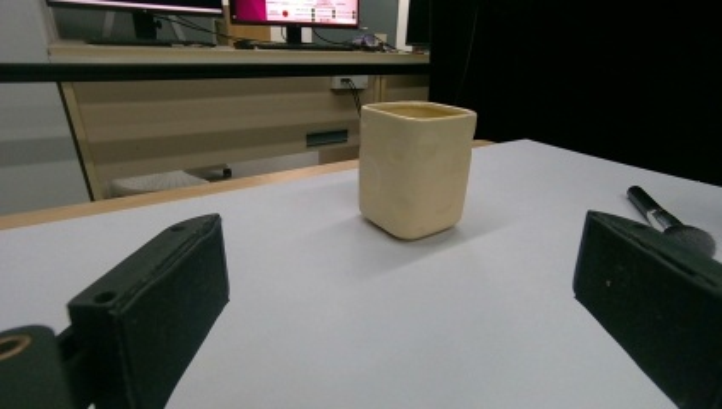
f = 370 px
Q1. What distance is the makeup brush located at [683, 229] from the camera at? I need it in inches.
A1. 12.7 in

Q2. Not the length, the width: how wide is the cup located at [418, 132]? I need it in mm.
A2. 96 mm

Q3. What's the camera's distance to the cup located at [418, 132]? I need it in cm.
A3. 28.6 cm

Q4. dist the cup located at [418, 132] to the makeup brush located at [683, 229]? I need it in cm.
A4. 25.6 cm

